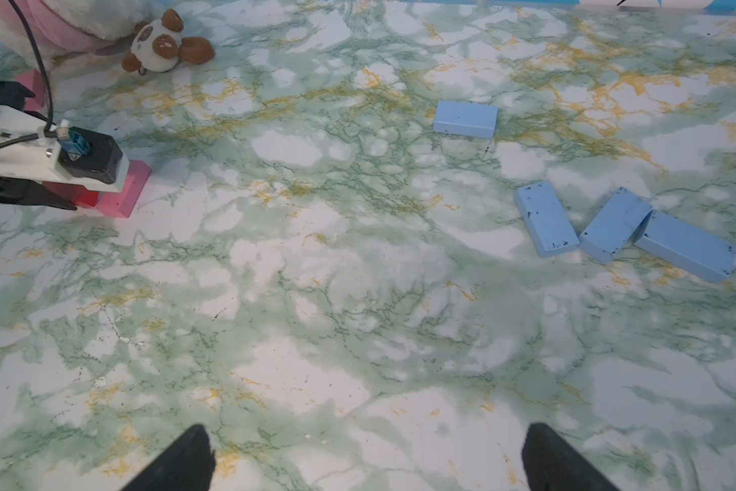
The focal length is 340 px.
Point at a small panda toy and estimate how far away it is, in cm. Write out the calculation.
Pixel: (155, 53)
Opposite edges: (160, 18), (170, 68)
Apparent size = √((170 - 160)² + (68 - 18)²) = 51 px
Physical size ≈ 6.2 cm
Distance = focal length × physical size / apparent size = 340 × 6.2 / 51 = 41.3 cm
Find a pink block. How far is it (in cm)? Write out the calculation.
Pixel: (114, 206)
Opposite edges: (110, 216), (137, 161)
Apparent size = √((137 - 110)² + (216 - 161)²) = 61 px
Physical size ≈ 6.4 cm
Distance = focal length × physical size / apparent size = 340 × 6.4 / 61 = 35.7 cm
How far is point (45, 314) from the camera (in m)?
0.321
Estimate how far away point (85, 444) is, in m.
0.271
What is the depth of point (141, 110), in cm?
42.6
